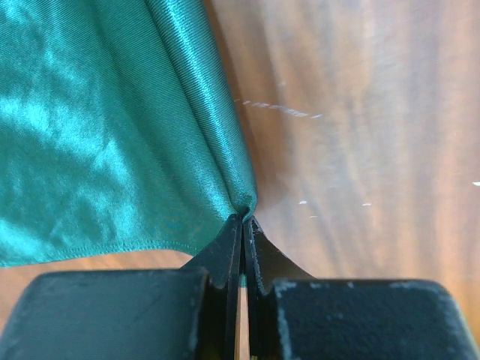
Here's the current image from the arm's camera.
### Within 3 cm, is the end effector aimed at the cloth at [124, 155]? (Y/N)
N.

